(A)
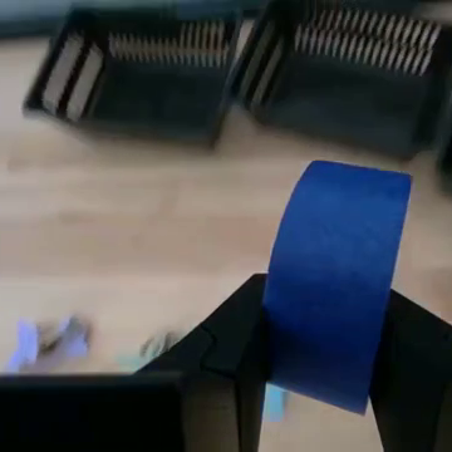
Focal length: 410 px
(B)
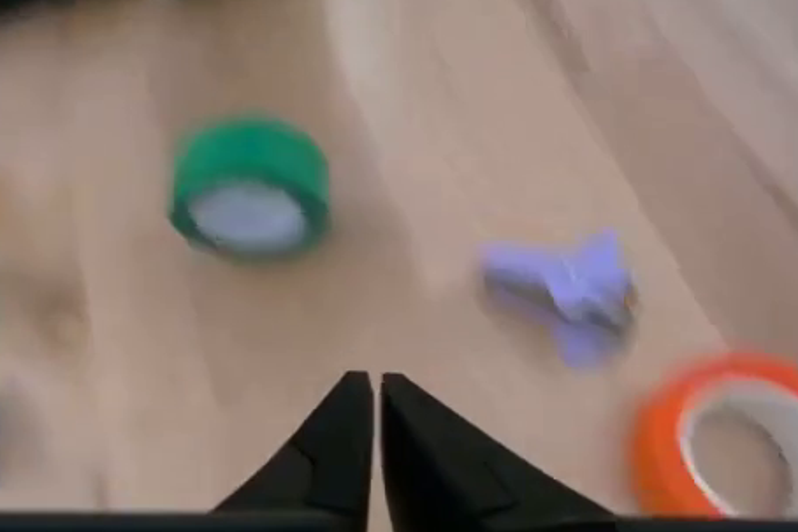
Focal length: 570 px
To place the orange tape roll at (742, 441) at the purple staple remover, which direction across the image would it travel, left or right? left
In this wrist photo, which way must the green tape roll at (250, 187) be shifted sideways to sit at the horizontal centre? right
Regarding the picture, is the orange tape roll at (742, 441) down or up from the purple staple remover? down
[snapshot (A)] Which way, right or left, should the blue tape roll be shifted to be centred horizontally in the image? left
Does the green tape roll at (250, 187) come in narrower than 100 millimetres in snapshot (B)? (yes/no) yes
